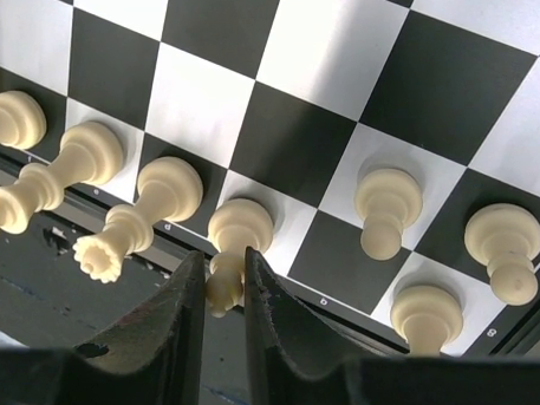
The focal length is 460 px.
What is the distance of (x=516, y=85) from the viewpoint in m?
0.130

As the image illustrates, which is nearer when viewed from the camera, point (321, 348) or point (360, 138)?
point (321, 348)

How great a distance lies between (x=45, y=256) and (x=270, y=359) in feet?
0.738

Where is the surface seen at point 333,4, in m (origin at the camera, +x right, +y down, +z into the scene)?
(0.018, -0.057, 0.133)

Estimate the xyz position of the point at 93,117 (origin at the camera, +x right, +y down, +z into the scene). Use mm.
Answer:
(-69, -33, 177)

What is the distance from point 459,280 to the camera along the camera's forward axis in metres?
0.164

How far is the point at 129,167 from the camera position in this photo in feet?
0.601

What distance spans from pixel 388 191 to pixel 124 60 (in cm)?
10.1

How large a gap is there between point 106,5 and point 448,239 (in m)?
0.139

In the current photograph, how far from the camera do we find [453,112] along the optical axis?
0.138 m

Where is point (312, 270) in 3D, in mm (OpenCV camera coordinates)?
(16, 26, 180)

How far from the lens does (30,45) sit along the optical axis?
0.170 meters

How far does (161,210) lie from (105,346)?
3.56 inches

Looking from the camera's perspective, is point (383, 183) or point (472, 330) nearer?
point (383, 183)

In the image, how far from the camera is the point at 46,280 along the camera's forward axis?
26.3cm

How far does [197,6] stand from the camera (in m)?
0.144

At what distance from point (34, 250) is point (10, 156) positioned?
74 millimetres

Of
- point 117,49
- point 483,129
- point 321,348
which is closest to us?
point 321,348

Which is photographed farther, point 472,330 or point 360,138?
point 472,330

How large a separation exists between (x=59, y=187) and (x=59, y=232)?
10.1 centimetres

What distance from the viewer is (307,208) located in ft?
0.549

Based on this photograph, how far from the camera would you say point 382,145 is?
149 mm

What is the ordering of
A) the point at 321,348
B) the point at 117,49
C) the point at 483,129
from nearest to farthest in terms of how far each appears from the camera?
the point at 321,348 → the point at 483,129 → the point at 117,49
